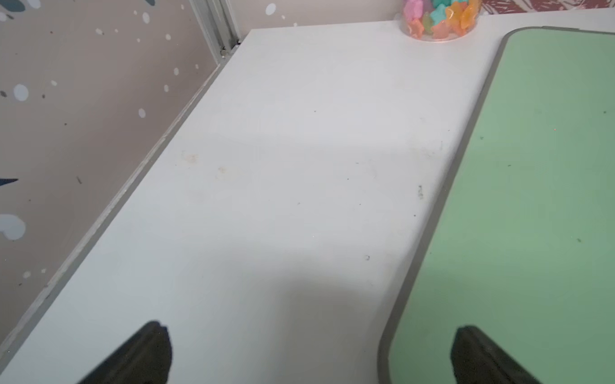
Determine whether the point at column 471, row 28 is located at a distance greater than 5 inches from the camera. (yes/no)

yes

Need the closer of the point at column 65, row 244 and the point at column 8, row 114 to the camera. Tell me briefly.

The nearer one is the point at column 8, row 114.

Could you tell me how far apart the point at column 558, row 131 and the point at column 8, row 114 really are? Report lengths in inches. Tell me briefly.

About 17.0 inches apart.

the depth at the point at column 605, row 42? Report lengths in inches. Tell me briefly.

It's 10.4 inches away.

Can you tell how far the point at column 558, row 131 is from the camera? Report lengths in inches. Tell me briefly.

It's about 8.4 inches away.

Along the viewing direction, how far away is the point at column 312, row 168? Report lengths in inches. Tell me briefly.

About 9.8 inches.

